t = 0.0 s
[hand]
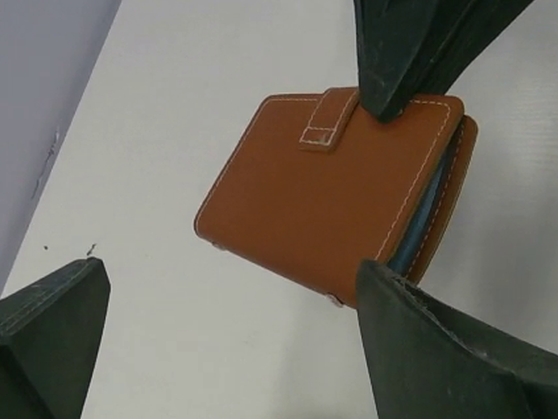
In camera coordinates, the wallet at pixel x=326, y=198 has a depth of eighteen centimetres.
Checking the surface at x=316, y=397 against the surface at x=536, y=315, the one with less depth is the surface at x=536, y=315.
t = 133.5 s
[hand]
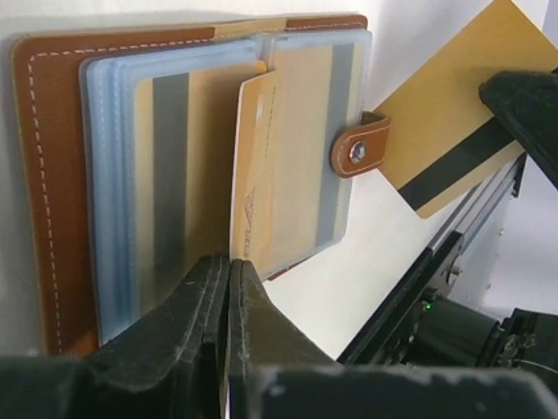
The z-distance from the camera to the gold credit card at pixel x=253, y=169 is seventeen centimetres.
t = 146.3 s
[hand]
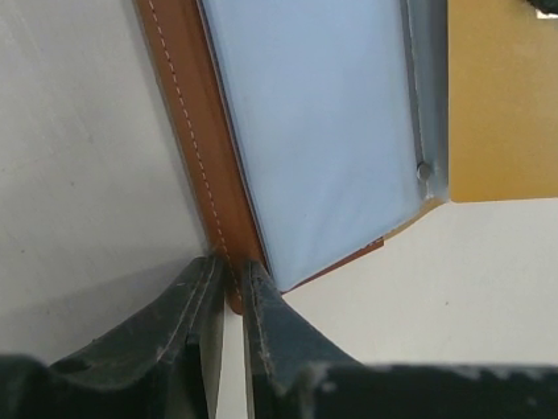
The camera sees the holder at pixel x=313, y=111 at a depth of fourteen centimetres.
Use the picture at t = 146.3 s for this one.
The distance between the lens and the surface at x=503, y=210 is twenty-two centimetres.
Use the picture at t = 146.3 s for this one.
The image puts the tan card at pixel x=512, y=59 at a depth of fourteen centimetres.
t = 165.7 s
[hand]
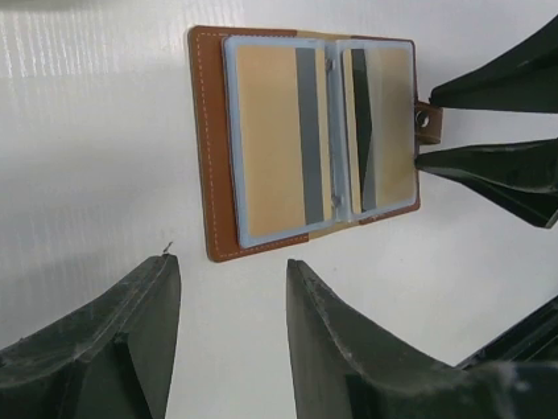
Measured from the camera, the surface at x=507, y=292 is forty-three centimetres away.
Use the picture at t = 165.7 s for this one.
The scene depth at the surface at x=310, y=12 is twenty-six centimetres.
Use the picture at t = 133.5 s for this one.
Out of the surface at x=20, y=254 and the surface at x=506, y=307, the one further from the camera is the surface at x=506, y=307.
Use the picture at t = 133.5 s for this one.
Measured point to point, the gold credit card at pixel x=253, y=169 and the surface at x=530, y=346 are twenty-nine centimetres apart.
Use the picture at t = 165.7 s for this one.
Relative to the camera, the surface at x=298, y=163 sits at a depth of twenty-six centimetres.
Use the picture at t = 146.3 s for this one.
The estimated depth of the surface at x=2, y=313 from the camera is twelve centimetres.
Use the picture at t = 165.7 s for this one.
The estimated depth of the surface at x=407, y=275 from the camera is thirty-three centimetres.
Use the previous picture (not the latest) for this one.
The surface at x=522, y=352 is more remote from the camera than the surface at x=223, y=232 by twelve centimetres.
